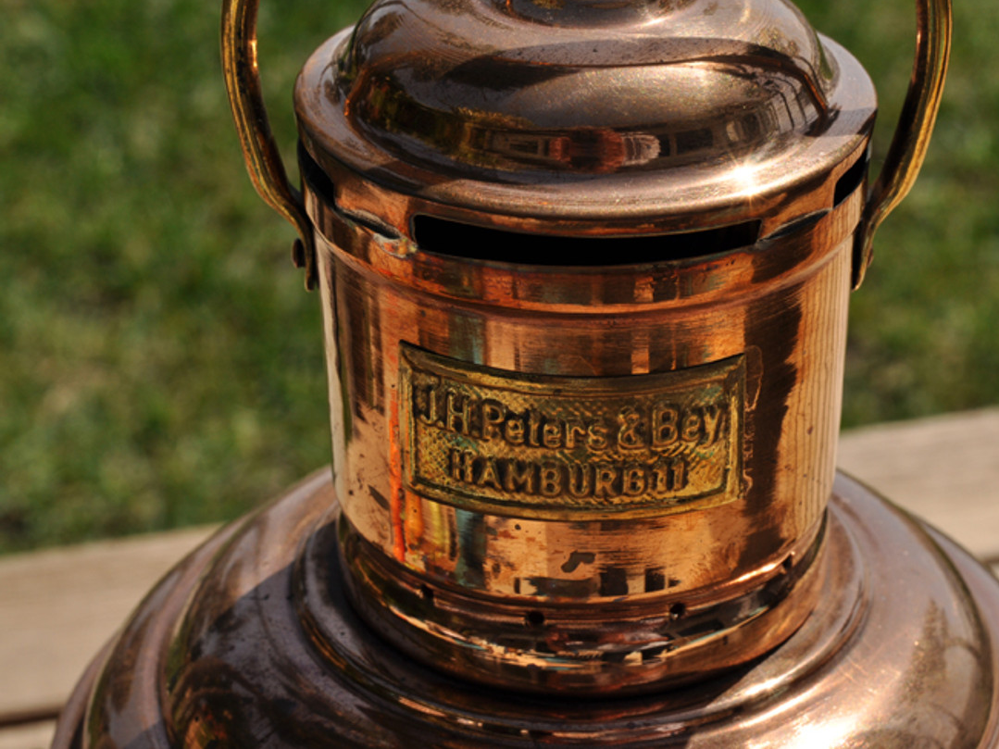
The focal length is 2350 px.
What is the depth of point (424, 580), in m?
0.502
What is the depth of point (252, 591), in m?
0.545
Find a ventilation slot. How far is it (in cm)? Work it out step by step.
Pixel: (575, 247)
Edge pixels: (416, 242), (755, 242)
Size in pixels = 755 − 416 = 339 px
True size ≈ 6.6 cm
Distance = focal length × true size / size in pixels = 2350 × 6.6 / 339 = 45.8 cm
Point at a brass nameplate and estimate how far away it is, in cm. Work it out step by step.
Pixel: (570, 439)
Edge pixels: (405, 431), (739, 446)
Size in pixels = √((739 − 405)² + (446 − 431)²) = 334 px
True size ≈ 6.7 cm
Distance = focal length × true size / size in pixels = 2350 × 6.7 / 334 = 47.1 cm
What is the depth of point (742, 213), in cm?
44.9
